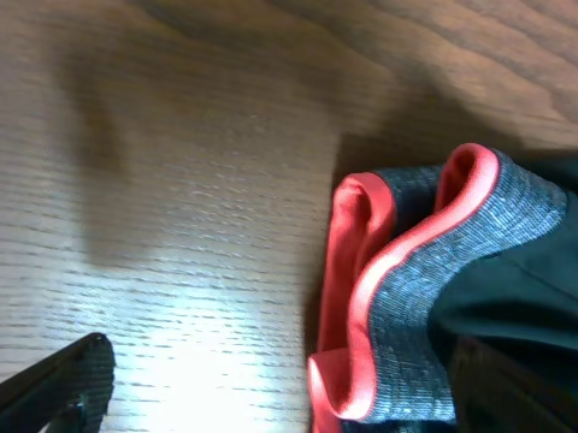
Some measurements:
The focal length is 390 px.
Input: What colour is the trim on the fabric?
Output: Pinkish red.
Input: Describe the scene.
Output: A crumpled piece of dark fabric with a heathered grey-blue section and a bright edge lies on a brown wood-grain surface. Light reflects off the lower left part of the surface. The dark tips of a gripper show at the bottom corners.
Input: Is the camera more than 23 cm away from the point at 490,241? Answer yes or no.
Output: No.
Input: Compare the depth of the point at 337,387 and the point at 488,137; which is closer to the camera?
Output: The point at 337,387.
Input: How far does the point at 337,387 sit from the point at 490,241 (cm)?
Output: Roughly 7.3 cm.
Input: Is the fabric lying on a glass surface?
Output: No, the surface has a wood grain.
